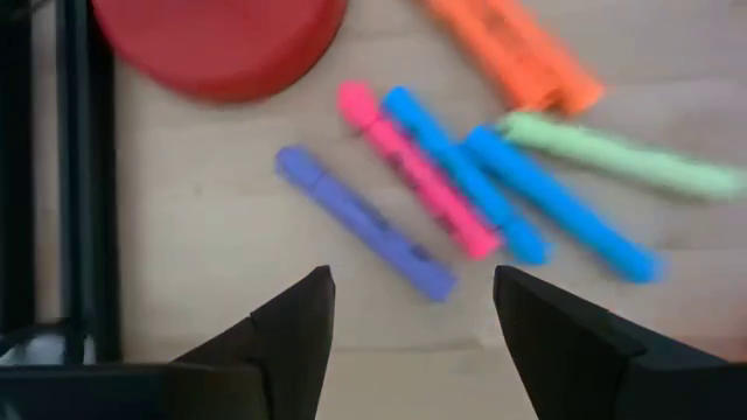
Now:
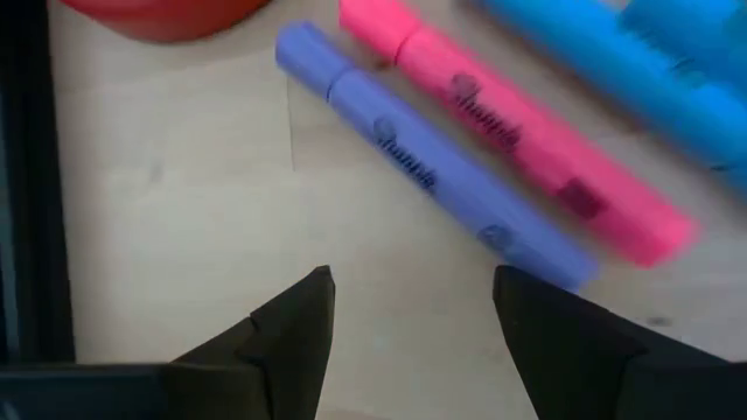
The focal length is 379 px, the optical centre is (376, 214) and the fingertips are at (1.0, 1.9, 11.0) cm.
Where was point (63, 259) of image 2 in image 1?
[117, 252]
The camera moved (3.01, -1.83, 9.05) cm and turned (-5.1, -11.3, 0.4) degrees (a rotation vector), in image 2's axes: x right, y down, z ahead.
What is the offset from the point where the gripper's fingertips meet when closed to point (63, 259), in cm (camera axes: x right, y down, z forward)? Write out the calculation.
In image 1: (117, 252)
Lens distortion: small
Corrected for the turn = (117, 252) rotated by (5.1, 11.3, -0.4) degrees = (216, 217)
Shift in x = 216 - 63 = 153 px
Pixels from centre = 216 - 376 = -160 px
Depth = (focal length · move right - pixels from centre · move ahead) / shift = (379 · 3.01 - (-160) · 9.05) / 153 = (1140.79 - (-1448)) / 153 = 2588.79 / 153 = 16.9 cm
Right of the camera ≈ -14.2 cm
Down from the camera ≈ 2.0 cm
Offset = (right, down, depth) - fingertips = (-14.2, 2.0, 16.9) - (1.0, 1.9, 11.0) = (-15.2, 0.1, 5.9) cm
Between the fingers? no
